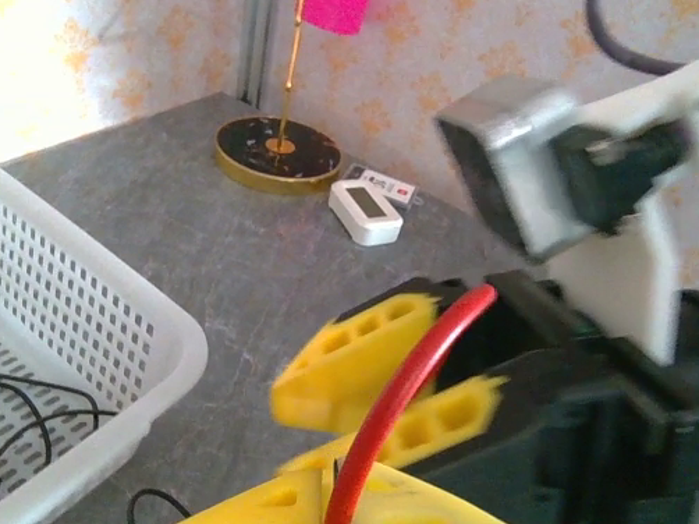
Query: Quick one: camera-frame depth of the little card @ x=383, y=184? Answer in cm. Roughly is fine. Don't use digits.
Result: sixty-six centimetres
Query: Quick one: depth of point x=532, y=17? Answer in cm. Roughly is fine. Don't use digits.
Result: sixty-one centimetres
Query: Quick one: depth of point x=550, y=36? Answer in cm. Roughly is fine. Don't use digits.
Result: sixty-one centimetres
